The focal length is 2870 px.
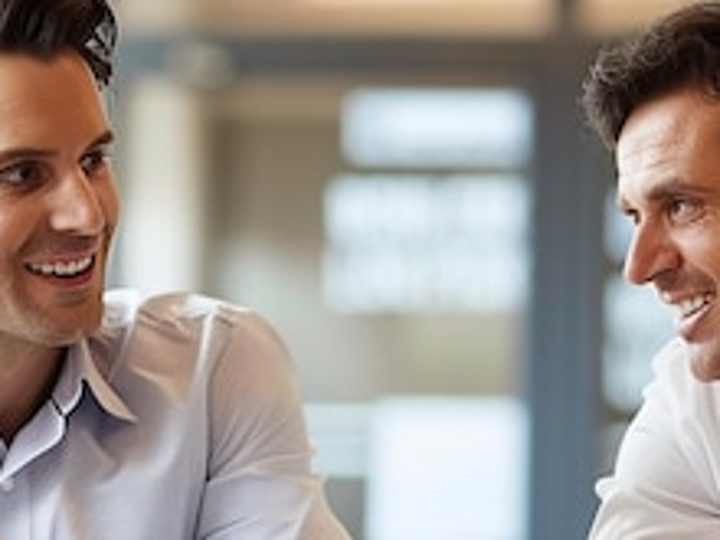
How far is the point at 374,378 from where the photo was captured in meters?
7.86

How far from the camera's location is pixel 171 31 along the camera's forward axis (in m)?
7.73

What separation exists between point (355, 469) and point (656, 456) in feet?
15.2

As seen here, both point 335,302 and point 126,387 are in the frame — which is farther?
point 335,302

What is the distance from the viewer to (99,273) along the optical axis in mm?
3153

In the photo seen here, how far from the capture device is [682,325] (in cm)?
317

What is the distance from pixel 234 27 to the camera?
25.3 ft

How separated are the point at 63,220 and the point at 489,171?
4.67m

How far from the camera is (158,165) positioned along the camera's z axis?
25.7ft

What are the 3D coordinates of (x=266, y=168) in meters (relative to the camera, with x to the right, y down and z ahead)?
(-0.26, -0.28, 7.84)

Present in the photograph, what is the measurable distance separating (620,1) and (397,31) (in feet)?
1.95

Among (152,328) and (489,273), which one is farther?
(489,273)

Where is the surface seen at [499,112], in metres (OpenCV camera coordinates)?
(0.37, -0.42, 7.71)

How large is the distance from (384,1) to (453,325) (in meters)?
0.90

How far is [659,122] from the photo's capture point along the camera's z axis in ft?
10.6

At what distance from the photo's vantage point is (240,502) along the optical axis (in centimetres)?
312

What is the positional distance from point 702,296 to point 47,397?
0.73 meters

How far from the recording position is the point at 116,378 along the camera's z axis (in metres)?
3.17

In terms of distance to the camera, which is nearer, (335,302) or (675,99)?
(675,99)

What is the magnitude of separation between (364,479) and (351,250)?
0.65m

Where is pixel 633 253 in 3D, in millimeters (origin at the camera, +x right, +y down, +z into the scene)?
(302, -18, 3182)
